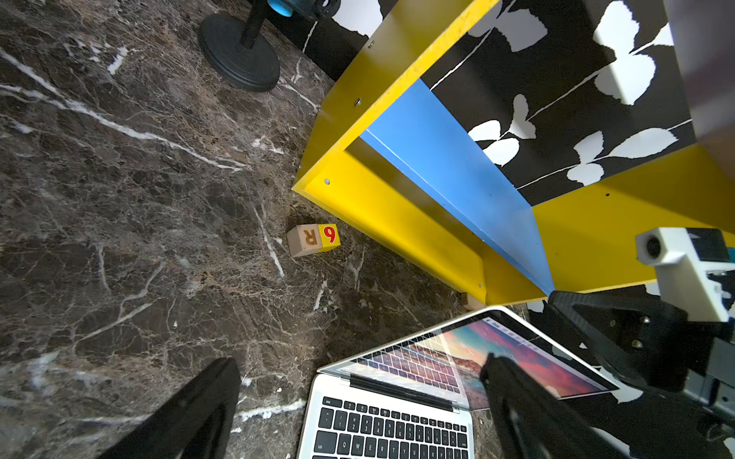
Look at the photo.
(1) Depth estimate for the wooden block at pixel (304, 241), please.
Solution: About 30 cm.
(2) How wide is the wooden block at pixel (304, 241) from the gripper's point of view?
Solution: About 4 cm.
